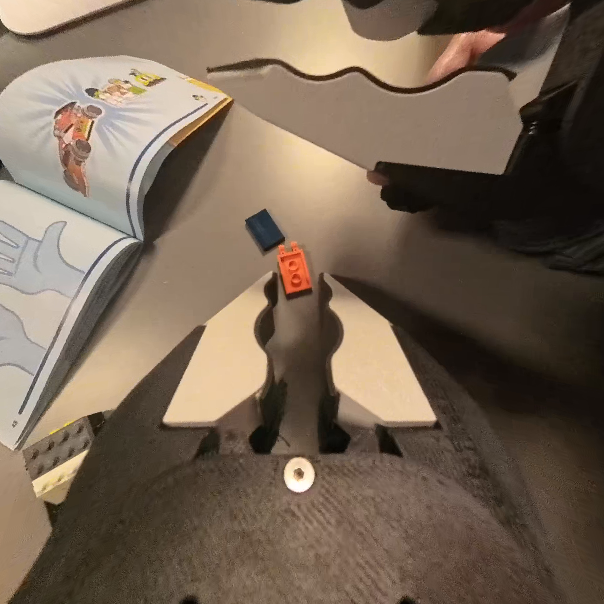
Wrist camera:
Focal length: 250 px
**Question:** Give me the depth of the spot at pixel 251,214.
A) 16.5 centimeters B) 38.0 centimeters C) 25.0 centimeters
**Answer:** A

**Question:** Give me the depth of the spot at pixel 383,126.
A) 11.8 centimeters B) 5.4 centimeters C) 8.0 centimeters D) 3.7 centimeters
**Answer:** C

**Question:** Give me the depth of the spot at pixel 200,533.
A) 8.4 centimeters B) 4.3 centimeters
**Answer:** B

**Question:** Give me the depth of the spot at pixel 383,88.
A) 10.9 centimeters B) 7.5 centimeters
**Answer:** B

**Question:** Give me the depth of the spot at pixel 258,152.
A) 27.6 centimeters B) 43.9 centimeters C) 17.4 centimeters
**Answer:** C

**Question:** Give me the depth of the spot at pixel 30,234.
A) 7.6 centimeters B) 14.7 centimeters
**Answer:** B

